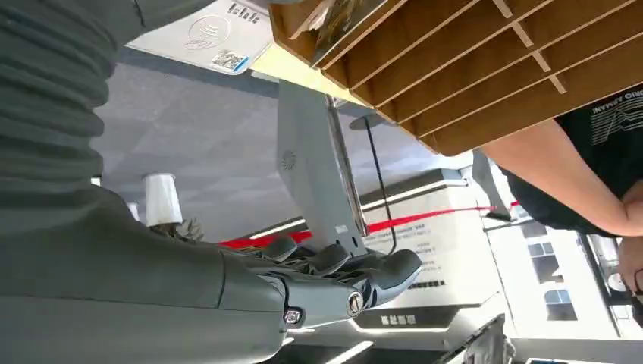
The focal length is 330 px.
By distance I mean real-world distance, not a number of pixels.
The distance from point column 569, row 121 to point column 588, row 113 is 3.3 centimetres.
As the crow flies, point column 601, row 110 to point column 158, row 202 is 264.4 centimetres.
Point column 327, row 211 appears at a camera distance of 136.4 centimetres.
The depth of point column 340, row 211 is 140.8 centimetres.
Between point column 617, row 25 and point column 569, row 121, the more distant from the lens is point column 569, row 121.
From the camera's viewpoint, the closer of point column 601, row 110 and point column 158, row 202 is point column 601, row 110.
